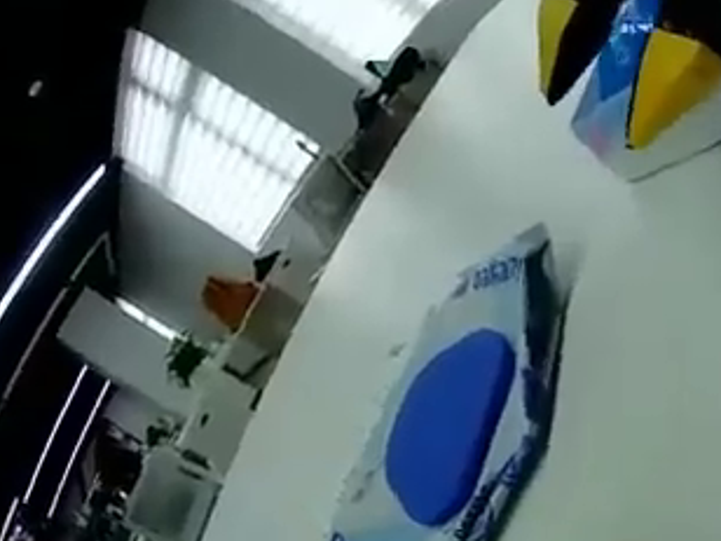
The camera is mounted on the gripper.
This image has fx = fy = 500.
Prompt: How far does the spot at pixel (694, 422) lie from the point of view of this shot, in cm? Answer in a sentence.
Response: The spot at pixel (694, 422) appears at a camera distance of 13.6 centimetres.

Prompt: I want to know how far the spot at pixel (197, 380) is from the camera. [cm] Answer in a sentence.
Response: In this image, the depth of the spot at pixel (197, 380) is roughly 357.8 centimetres.

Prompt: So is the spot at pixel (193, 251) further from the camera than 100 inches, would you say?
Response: yep

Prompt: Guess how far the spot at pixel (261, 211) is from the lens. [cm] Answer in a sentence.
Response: From where the picture was taken, the spot at pixel (261, 211) is about 465.8 centimetres away.

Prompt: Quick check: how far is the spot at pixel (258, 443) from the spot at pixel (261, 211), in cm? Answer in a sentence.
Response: As the crow flies, the spot at pixel (258, 443) to the spot at pixel (261, 211) is 408.3 centimetres.

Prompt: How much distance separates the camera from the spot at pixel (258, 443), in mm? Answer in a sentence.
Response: Relative to the camera, the spot at pixel (258, 443) sits at a depth of 737 millimetres.

